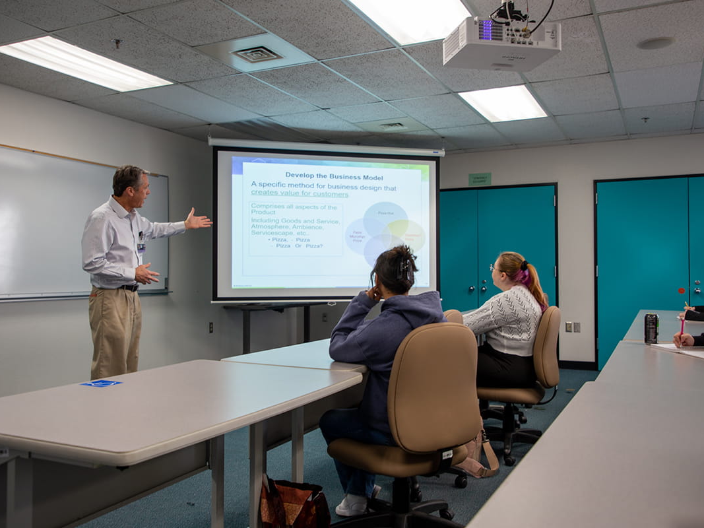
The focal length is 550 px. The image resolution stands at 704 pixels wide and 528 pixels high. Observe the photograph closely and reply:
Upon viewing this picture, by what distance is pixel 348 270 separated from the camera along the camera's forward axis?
5.23 meters

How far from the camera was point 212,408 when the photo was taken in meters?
1.35

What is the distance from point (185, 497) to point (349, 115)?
3.49m

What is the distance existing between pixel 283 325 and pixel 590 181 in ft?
12.6

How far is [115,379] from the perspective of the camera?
5.78ft

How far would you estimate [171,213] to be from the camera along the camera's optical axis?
17.3ft

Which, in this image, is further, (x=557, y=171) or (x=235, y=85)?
(x=557, y=171)

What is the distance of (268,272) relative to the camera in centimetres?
503

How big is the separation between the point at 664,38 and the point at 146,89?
347cm

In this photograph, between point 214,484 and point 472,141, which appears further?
point 472,141

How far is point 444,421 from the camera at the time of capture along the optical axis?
186 cm

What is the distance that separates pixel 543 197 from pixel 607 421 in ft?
17.9

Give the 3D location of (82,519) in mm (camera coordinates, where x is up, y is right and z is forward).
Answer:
(-680, -718, 1466)

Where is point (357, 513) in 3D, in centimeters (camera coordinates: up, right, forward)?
(-103, 2, 230)

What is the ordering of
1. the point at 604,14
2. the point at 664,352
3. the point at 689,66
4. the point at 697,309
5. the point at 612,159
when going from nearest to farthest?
the point at 664,352 < the point at 604,14 < the point at 689,66 < the point at 697,309 < the point at 612,159

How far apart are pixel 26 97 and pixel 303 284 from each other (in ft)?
8.63

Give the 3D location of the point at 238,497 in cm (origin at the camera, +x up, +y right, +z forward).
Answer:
(-109, -53, 259)

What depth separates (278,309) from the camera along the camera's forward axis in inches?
211

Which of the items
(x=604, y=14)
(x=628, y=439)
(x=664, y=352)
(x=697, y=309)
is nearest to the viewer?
(x=628, y=439)

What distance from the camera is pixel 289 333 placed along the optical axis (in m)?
6.80

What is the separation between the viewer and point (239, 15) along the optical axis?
2.96 metres

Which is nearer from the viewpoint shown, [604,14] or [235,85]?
[604,14]

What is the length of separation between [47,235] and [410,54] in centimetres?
292
